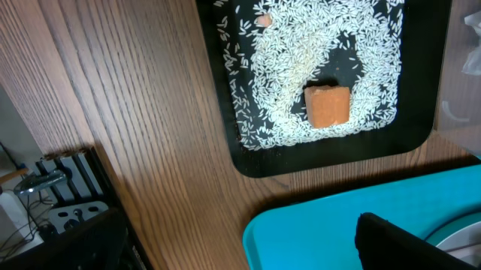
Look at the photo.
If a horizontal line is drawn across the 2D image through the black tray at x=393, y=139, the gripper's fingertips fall below it.
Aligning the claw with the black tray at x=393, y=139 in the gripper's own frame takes 165 mm to the right and 47 mm down.
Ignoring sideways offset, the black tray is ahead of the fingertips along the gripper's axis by 164 mm.
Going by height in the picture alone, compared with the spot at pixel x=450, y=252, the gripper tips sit higher.
